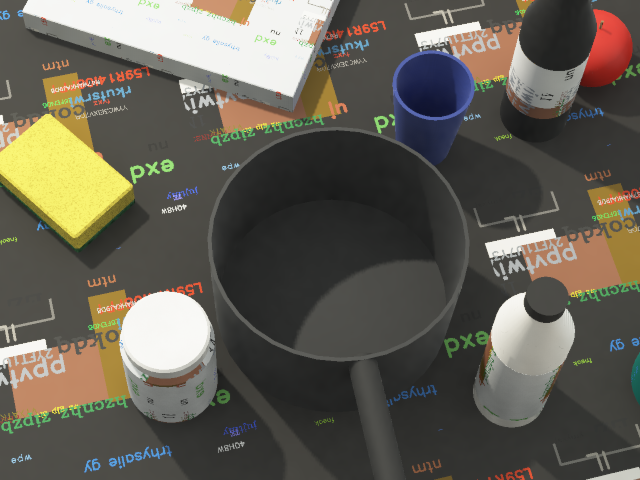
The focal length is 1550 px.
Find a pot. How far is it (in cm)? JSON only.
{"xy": [338, 273], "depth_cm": 129.5}
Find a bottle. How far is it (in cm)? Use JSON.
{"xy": [524, 354], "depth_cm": 112.2}
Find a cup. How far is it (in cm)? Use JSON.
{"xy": [431, 96], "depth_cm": 133.4}
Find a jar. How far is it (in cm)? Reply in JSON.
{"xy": [169, 357], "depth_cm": 114.6}
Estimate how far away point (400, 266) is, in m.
1.30
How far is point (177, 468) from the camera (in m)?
1.22
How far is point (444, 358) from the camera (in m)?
1.27
